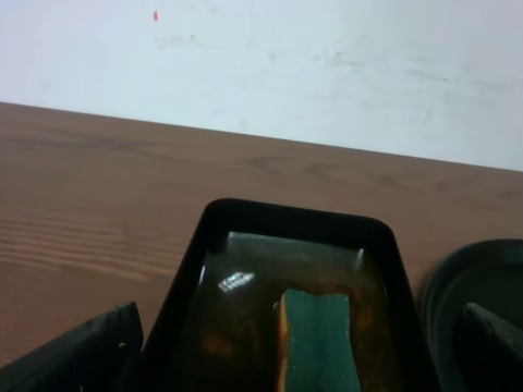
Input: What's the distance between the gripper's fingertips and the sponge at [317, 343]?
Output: 6.4 inches, roughly.
